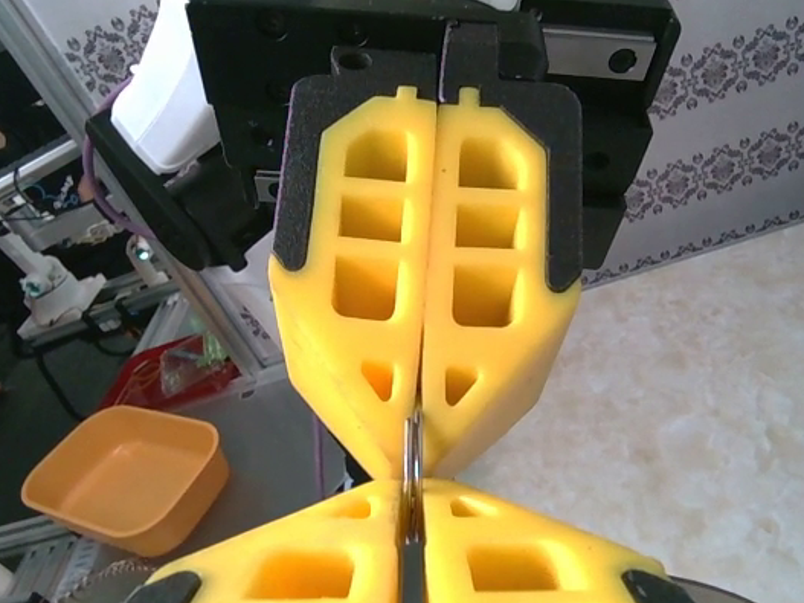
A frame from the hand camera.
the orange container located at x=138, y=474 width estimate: 7 inches.
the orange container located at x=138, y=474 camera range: 32 inches.
